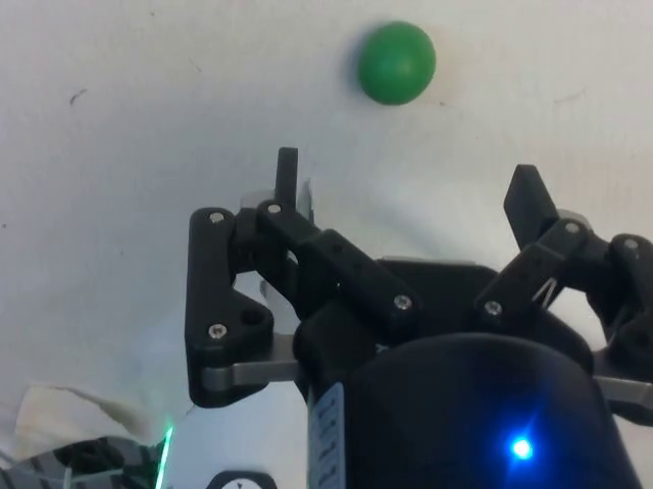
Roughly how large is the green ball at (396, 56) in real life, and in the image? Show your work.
Physical size ≈ 4.3 cm
Edges: (396, 21), (396, 104)
Apparent size = 104 - 21 = 83 px
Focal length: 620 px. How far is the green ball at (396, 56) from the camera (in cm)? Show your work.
Depth = focal length * physical size / apparent size = 620 * 4.3 / 83 = 32.1 cm
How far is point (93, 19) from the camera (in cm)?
35.5
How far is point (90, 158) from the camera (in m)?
0.41
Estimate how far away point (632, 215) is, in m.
0.43
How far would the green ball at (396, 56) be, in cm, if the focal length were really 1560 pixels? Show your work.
Depth = focal length * physical size / apparent size = 1560 * 4.3 / 83 = 80.8 cm
